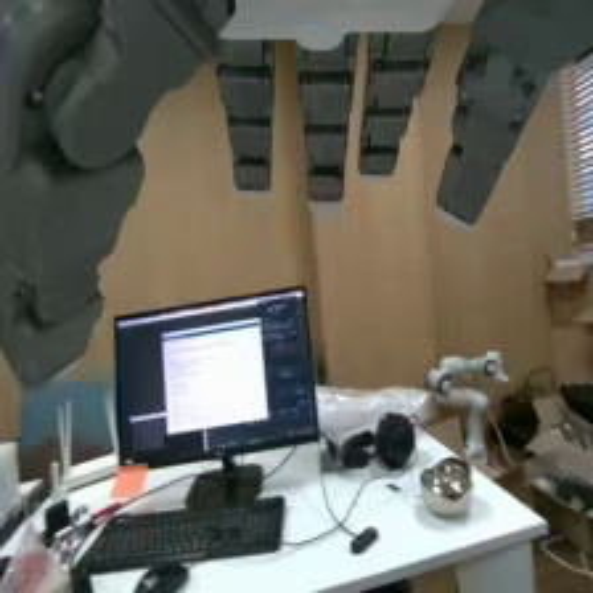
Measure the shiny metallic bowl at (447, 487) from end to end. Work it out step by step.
Physical size ~ 9.9 cm
Edges: (422, 487), (469, 487)
Apparent size = 469 - 422 = 47 px
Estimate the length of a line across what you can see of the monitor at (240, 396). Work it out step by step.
Physical size ~ 53.9 cm
Edges: (118, 410), (312, 389)
Apparent size = sqrt((312 - 118)**2 + (410 - 389)**2) = 195 px
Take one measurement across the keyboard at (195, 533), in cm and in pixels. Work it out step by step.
Physical size ~ 43.3 cm
Edges: (94, 546), (281, 523)
Apparent size = sqrt((281 - 94)**2 + (546 - 523)**2) = 188 px
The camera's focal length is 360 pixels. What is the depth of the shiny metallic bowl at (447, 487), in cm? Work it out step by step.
Distance = focal length * physical size / apparent size = 360 * 9.9 / 47 = 75.8 cm
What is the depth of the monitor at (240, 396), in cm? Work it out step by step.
Distance = focal length * physical size / apparent size = 360 * 53.9 / 195 = 99.5 cm
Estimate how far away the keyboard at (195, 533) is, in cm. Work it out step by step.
Distance = focal length * physical size / apparent size = 360 * 43.3 / 188 = 82.9 cm
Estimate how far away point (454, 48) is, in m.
2.948
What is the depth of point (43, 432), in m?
2.076
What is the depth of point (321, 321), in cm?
257.3
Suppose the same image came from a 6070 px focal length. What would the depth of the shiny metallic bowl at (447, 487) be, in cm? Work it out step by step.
Distance = focal length * physical size / apparent size = 6070 * 9.9 / 47 = 1278.6 cm
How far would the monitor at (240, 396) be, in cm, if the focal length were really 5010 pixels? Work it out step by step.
Distance = focal length * physical size / apparent size = 5010 * 53.9 / 195 = 1384.8 cm
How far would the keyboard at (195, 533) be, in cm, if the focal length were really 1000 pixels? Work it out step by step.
Distance = focal length * physical size / apparent size = 1000 * 43.3 / 188 = 230.3 cm
